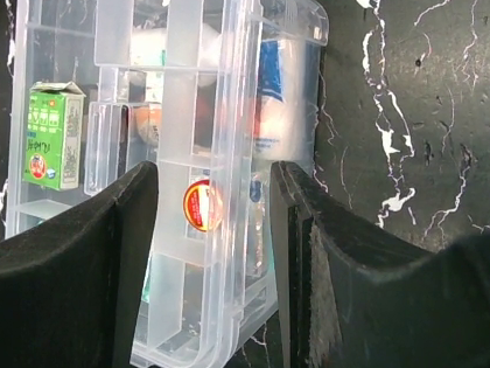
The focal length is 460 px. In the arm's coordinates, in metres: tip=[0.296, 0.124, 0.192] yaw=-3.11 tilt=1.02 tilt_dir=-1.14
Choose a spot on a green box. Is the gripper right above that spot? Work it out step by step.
Green box: at (56, 104)
Where the gripper would land: (363, 149)
Offset right in the image ≈ -0.143 m
Offset up in the image ≈ 0.028 m
Image right, in the arm's axes = (cos(yaw), sin(yaw)) = (cos(-3.11), sin(-3.11)) = (-1.000, -0.032)
Image up, in the arm's axes = (-sin(yaw), cos(yaw)) = (0.032, -1.000)
Move = offset right · image right + offset up · image up = -0.143 · (-1.000, -0.032) + 0.028 · (0.032, -1.000) = (0.144, -0.023) m
Target = tip + move = (0.296, 0.124) + (0.144, -0.023) = (0.440, 0.101) m
Length of the move = √(0.144² + (-0.023)²) = 0.146 m
Lined up (within 0.02 m)? 0.146 ≥ 0.02, so no
